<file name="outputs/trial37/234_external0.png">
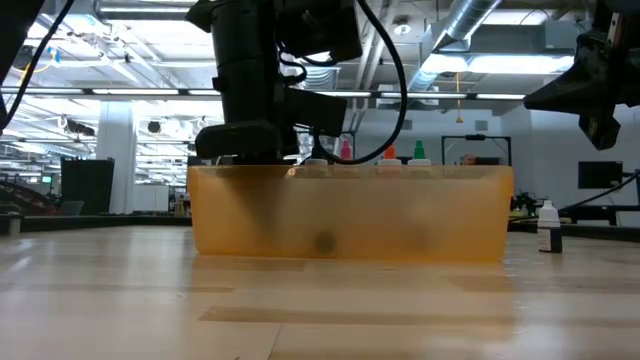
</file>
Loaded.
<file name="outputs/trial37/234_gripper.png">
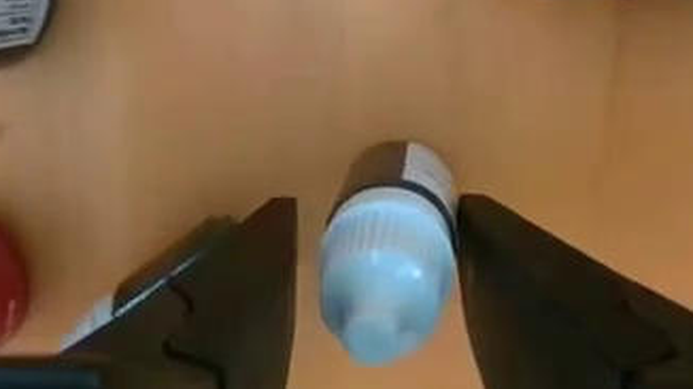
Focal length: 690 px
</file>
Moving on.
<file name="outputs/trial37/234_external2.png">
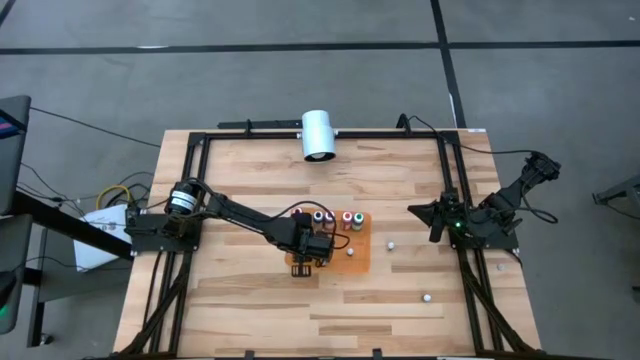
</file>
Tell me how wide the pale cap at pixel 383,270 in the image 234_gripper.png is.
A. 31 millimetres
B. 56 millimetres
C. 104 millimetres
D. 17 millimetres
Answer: D
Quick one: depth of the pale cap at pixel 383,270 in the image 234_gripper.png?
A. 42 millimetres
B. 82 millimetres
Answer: B
